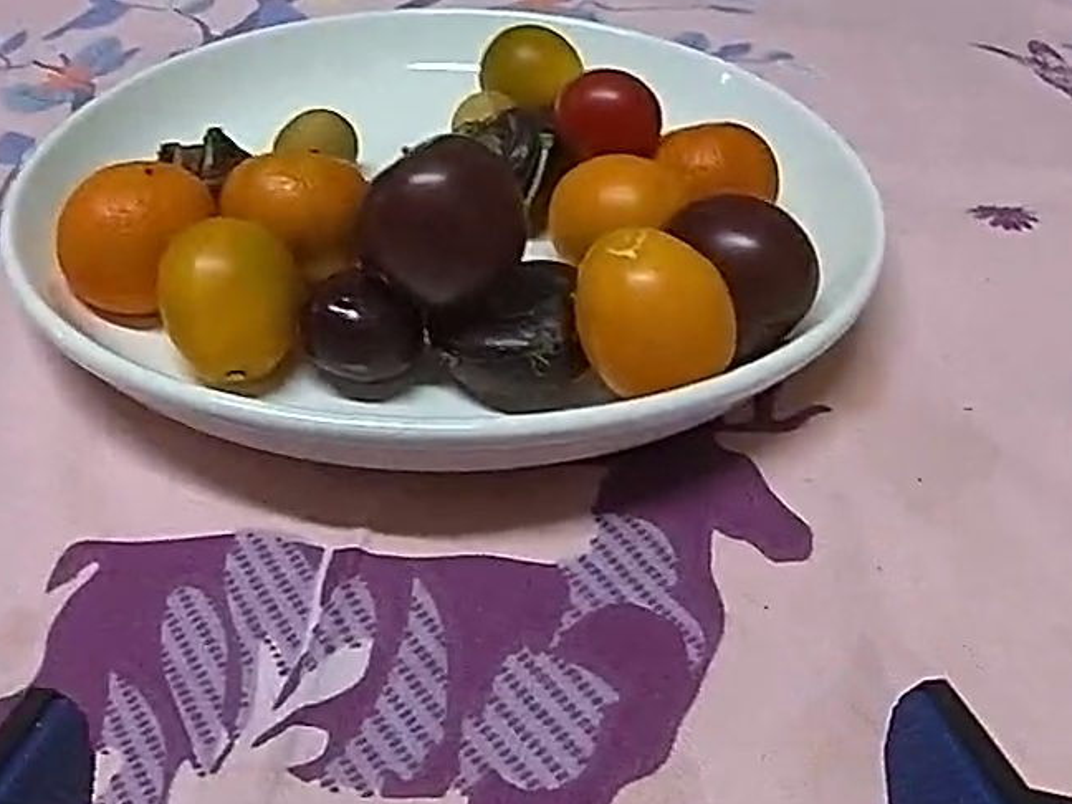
Moving the dark plum horizontally to reach the red cherry tomato at column 607, row 111: right or left?
right
Toward the red cherry tomato at column 607, row 111: must the white plate at column 836, row 187 shift left or right in the frame?
left
Can you tell me if the dark plum is narrow enough for a gripper that opens to 70 millimetres? Reply YES or NO.
YES
